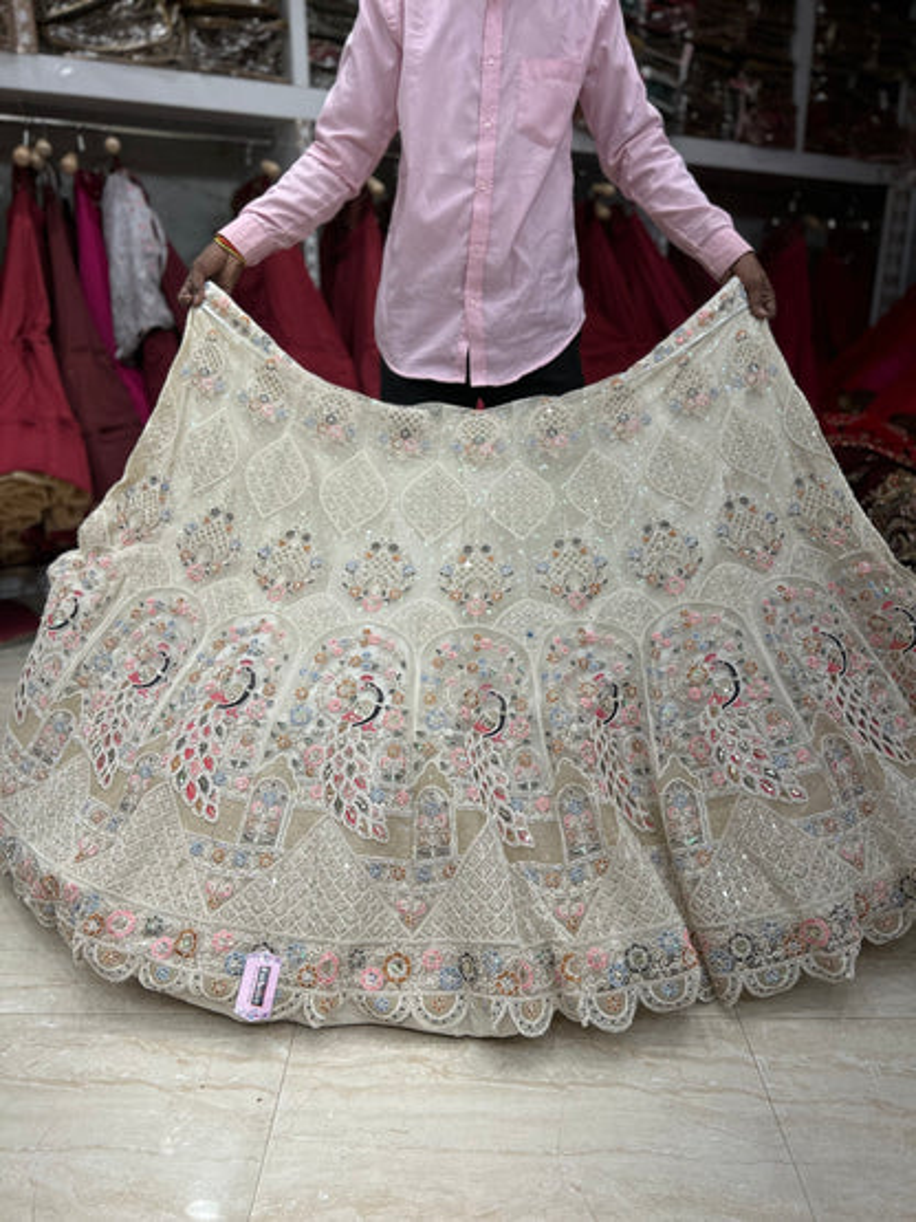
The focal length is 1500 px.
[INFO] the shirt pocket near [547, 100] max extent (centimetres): 14
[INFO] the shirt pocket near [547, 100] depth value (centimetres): 243
